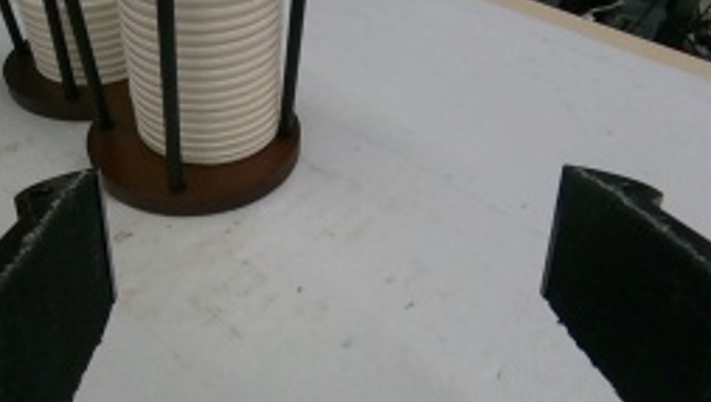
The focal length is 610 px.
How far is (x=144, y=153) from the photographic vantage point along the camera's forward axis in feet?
0.94

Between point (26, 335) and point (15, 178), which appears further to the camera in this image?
point (15, 178)

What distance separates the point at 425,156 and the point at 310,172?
0.06 metres

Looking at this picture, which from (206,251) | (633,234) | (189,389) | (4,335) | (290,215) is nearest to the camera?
(4,335)

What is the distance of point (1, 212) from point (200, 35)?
125 mm

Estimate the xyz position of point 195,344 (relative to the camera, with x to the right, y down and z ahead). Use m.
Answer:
(-0.060, 0.053, 0.220)

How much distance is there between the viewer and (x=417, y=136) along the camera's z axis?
33.6 centimetres

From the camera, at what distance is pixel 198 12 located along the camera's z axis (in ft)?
0.77

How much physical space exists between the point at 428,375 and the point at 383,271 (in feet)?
0.17

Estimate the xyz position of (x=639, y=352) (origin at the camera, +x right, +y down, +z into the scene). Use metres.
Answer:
(0.040, 0.022, 0.091)

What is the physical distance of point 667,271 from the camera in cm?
8.5

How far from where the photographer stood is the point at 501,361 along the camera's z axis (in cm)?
22.9

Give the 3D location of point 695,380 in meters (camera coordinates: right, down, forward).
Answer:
(0.042, 0.023, 0.081)

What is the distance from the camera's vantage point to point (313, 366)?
21.8 centimetres

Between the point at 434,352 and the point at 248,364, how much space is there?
0.226 feet

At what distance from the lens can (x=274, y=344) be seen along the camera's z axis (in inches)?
8.82

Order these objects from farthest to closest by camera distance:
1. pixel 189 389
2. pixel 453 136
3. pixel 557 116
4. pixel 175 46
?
pixel 557 116, pixel 453 136, pixel 175 46, pixel 189 389

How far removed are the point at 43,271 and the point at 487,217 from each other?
235mm

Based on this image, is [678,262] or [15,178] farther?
[15,178]

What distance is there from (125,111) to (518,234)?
205mm

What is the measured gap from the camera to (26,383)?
72 millimetres

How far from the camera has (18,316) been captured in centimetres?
7.1

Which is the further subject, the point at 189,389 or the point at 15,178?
the point at 15,178
